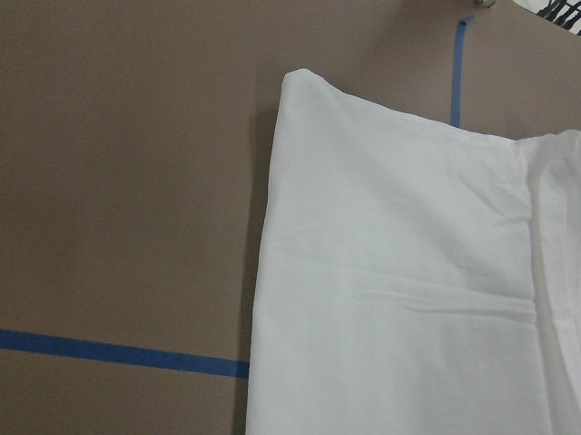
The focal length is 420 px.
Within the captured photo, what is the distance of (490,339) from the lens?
339 millimetres

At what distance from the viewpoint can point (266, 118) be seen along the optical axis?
1.040ft

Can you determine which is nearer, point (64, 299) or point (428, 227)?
point (64, 299)

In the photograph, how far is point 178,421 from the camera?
0.249 metres

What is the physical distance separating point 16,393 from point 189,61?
0.773 feet

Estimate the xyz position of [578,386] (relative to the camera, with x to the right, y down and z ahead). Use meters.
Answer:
(0.247, 0.143, 0.360)

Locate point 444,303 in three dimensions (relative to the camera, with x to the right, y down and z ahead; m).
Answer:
(0.121, 0.065, 0.332)

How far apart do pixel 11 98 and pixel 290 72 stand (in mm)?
192

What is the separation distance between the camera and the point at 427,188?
34.9 centimetres

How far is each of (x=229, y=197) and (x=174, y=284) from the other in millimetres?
69

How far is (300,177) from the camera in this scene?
308 millimetres

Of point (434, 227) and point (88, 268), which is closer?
point (88, 268)

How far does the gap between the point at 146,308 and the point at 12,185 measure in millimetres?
107

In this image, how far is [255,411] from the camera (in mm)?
263

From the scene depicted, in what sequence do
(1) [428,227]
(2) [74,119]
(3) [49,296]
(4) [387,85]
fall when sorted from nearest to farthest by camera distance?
(3) [49,296] < (2) [74,119] < (1) [428,227] < (4) [387,85]

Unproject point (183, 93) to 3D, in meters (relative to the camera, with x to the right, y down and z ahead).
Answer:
(-0.076, -0.089, 0.298)

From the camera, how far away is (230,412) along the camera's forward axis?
10.26 inches

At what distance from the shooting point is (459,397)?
31.8 cm

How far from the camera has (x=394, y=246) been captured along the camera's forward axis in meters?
0.327

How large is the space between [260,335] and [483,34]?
1.202 feet

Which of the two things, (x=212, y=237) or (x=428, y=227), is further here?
(x=428, y=227)

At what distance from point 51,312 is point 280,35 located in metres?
0.258

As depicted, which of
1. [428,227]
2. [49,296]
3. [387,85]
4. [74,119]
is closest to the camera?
[49,296]
